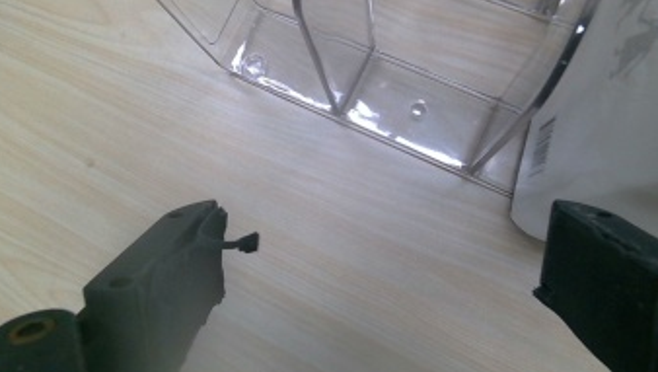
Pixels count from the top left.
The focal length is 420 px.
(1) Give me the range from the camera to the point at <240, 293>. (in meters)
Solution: 0.242 m.
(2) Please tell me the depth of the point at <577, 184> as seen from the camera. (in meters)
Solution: 0.147 m.
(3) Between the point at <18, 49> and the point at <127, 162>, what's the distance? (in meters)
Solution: 0.117 m.
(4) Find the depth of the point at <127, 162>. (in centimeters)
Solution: 26.6 cm.
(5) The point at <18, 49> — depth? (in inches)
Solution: 11.5 in.
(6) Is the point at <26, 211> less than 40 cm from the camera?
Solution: Yes.
